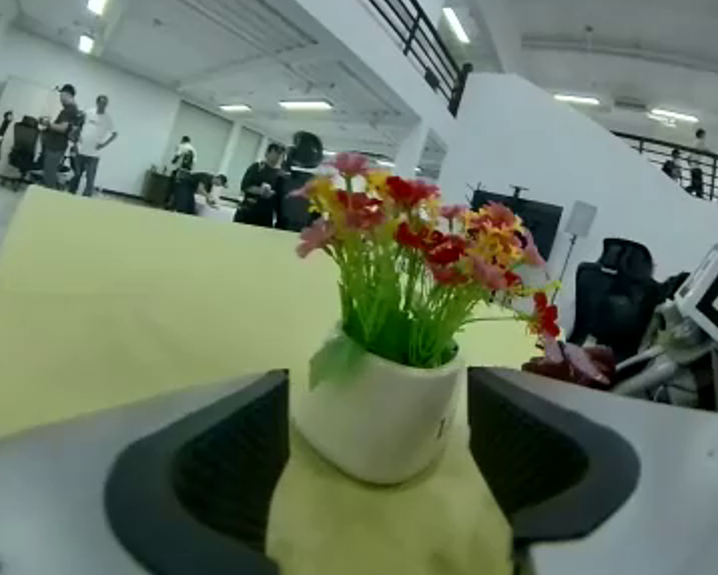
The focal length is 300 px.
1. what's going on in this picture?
a gripper's two dark jaws are on either side of a small white pot of colorful flowers on a yellow surface, with people, chairs and equipment in a big white room behind it.
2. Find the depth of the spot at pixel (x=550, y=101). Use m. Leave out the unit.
3.33
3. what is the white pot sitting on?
it's sitting on a yellow surface.
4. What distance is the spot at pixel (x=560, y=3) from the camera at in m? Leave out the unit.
3.31
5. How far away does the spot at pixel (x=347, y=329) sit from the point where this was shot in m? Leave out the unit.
0.20
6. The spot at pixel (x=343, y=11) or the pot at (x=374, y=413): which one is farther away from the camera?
spot at pixel (x=343, y=11)
